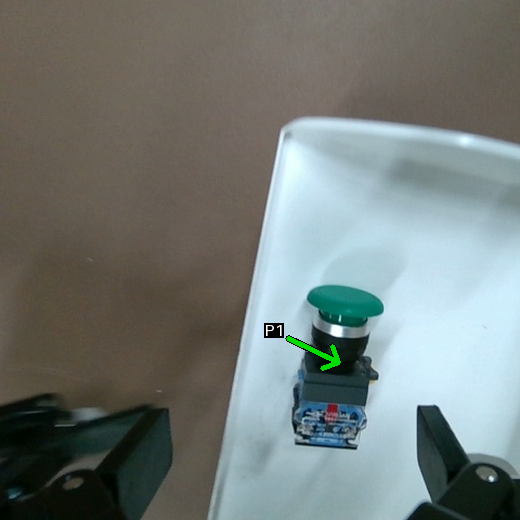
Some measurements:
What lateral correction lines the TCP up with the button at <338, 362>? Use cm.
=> 2.0 cm to the right
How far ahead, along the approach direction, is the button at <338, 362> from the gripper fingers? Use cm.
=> ~5.1 cm
